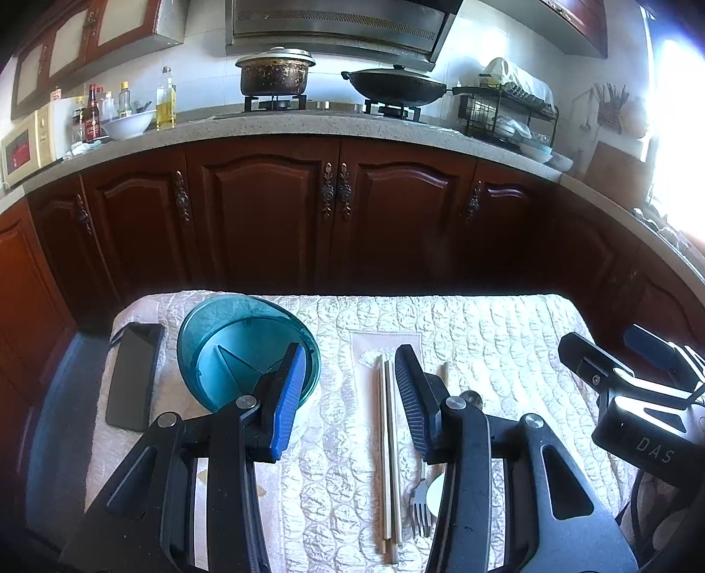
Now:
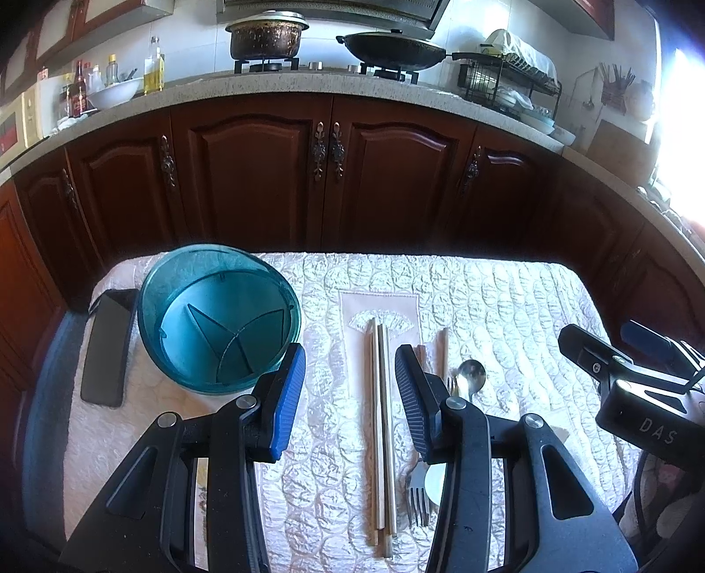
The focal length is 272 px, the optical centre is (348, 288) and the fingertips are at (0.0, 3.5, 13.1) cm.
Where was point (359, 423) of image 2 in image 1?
[368, 448]
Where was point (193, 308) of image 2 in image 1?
[223, 349]
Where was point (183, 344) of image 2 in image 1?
[214, 381]
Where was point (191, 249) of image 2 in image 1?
[221, 298]
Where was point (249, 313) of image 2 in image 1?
[273, 354]
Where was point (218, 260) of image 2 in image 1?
[245, 308]
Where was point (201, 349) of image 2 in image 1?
[229, 386]
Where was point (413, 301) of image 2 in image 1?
[417, 339]
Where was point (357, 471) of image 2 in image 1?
[367, 489]
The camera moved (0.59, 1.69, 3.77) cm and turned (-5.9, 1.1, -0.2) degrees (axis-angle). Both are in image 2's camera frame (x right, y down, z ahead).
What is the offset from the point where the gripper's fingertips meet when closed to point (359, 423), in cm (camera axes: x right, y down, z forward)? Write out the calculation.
Match in image 1: (368, 448)
Lens distortion: too large to triangulate
Estimated depth ≈ 24.6 cm
Right of the camera ≈ 1.0 cm
Down from the camera ≈ 13.4 cm
From the fingertips = (right, down, depth) - fingertips = (1.0, 13.4, 24.6) - (0.0, 3.5, 13.1) = (1.0, 9.9, 11.5) cm
Between the fingers? no
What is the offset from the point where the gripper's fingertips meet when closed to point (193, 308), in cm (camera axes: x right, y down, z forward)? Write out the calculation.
Match in image 1: (223, 349)
Lens distortion: too large to triangulate
Estimated depth ≈ 20.7 cm
Right of the camera ≈ -13.4 cm
Down from the camera ≈ 1.8 cm
From the fingertips = (right, down, depth) - fingertips = (-13.4, 1.8, 20.7) - (0.0, 3.5, 13.1) = (-13.4, -1.7, 7.6) cm
Between the fingers? no
